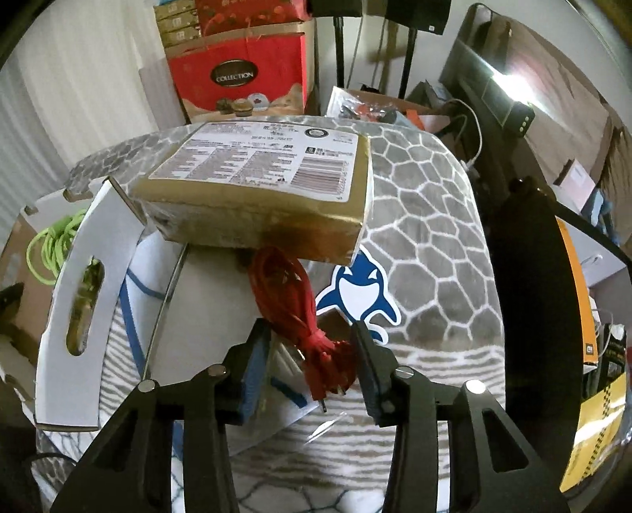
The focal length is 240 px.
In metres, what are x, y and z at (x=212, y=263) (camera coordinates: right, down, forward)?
(-0.067, 0.001, 0.159)

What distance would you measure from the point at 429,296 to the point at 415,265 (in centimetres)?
2.4

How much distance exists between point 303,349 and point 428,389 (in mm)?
63

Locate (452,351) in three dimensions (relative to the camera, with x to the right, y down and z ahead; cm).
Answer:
(8.9, 5.7, 12.7)

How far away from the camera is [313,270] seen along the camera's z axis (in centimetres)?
15.6

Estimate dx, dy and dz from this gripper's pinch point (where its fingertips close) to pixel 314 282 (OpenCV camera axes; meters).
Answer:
(0.001, -0.023, 0.023)

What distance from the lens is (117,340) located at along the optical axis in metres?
0.13

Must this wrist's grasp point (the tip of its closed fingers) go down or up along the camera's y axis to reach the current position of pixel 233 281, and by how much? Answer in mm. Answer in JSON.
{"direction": "up", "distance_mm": 24}

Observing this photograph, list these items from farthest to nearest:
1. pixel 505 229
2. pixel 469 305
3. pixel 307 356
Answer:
pixel 505 229 → pixel 469 305 → pixel 307 356

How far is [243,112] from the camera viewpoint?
0.52 meters

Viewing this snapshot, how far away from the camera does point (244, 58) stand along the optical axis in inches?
15.05

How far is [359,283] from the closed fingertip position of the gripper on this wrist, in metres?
0.04

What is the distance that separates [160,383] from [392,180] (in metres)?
0.23

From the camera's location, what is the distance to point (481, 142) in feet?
1.13

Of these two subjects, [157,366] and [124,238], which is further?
[124,238]

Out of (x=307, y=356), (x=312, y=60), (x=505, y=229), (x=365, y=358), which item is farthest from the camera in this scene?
(x=312, y=60)

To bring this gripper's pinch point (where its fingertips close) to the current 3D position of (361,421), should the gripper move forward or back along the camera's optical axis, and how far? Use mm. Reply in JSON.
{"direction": "back", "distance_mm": 19}

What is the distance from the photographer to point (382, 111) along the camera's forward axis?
52.2 cm

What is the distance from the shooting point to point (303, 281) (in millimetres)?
121

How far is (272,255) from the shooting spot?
0.12m

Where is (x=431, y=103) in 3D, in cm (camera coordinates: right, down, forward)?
(41.1, -53.6, 61.5)

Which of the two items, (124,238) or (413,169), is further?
(413,169)

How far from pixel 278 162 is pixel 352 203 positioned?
4.9cm

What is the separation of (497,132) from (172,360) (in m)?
0.57

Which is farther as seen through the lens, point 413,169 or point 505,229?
point 505,229

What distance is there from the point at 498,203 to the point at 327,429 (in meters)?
0.43

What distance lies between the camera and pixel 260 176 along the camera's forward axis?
4.51 inches
